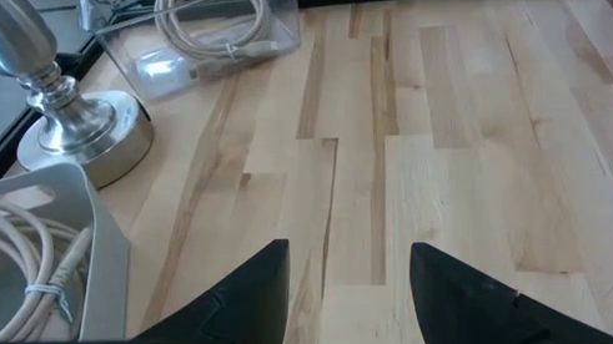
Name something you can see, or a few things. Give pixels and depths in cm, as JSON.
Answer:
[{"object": "table", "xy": [510, 147], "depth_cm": 35.8}]

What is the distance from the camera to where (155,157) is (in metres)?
0.420

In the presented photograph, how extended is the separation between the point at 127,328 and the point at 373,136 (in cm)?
26.6

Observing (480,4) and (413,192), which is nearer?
(413,192)

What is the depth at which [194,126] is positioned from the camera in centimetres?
44.5

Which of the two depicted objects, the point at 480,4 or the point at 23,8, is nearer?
the point at 23,8

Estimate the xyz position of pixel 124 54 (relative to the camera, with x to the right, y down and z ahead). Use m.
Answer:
(-0.203, -0.131, 0.458)

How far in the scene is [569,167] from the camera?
0.333 metres

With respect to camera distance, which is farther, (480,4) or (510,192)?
(480,4)

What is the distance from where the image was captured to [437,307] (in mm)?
85

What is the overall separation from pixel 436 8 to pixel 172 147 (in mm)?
392

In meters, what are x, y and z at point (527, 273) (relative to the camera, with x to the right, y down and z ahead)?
(0.154, 0.071, 0.275)

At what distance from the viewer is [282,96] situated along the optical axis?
0.460 meters

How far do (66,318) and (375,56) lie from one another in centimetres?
40.6

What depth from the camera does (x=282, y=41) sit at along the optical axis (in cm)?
51.5

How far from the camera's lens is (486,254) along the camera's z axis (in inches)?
11.39

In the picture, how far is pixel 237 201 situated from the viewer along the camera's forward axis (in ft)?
1.187

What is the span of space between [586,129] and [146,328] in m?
0.405
